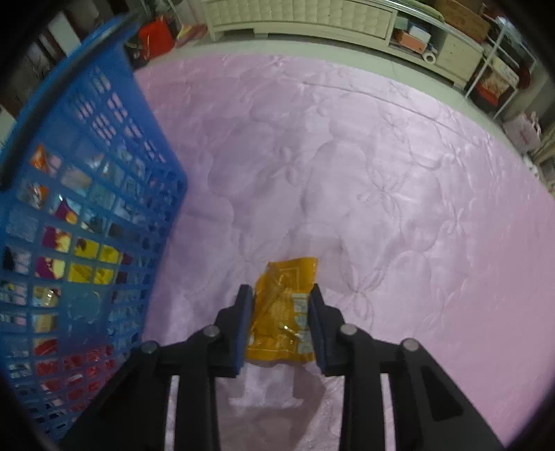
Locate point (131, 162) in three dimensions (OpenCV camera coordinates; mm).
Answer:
(-67, -34, 75)

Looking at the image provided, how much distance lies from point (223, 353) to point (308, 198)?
0.102 m

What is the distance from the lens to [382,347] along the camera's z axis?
0.071 metres

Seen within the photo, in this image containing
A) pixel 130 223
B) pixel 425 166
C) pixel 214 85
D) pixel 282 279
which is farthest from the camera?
pixel 214 85

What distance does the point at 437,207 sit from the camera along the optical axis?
12.6 cm

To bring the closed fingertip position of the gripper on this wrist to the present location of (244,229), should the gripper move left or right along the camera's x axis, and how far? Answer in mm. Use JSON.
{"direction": "left", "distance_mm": 23}

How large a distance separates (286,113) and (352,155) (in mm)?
64

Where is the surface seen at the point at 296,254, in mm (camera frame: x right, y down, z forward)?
(11, 11, 125)

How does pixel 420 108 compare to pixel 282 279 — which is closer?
pixel 282 279

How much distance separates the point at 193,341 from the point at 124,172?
78 millimetres

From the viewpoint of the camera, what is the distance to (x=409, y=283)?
0.116 m

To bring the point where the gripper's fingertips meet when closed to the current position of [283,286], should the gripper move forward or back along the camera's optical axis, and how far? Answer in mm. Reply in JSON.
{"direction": "back", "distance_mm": 19}

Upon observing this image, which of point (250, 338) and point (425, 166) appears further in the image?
point (425, 166)

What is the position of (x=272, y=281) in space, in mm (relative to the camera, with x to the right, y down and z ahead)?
(-3, 24, 112)

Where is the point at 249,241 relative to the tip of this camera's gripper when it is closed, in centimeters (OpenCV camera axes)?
(-1.9, -3.3, 0.0)

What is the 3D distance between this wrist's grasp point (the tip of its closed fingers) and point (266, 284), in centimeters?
2.1

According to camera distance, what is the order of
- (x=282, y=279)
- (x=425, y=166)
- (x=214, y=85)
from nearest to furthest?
1. (x=282, y=279)
2. (x=425, y=166)
3. (x=214, y=85)

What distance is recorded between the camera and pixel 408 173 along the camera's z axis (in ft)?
0.439

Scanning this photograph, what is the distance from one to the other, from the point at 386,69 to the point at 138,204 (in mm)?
283

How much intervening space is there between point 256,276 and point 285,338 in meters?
0.040

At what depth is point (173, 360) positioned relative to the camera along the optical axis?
63 millimetres

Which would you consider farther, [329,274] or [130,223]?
[329,274]

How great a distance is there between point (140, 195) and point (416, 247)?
167 mm

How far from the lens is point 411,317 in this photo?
11.0cm

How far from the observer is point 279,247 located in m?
0.127

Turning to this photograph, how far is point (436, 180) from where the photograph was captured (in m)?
0.131

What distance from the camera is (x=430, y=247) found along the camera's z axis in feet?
0.393
